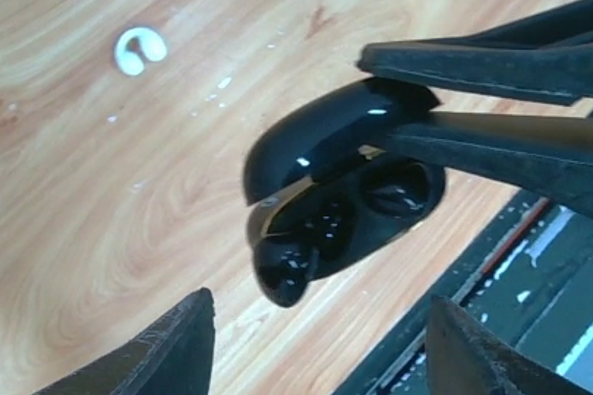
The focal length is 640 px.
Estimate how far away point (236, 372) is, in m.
0.41
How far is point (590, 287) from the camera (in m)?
0.56
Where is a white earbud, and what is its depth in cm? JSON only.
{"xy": [129, 63], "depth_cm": 35.2}
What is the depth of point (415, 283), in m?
0.47
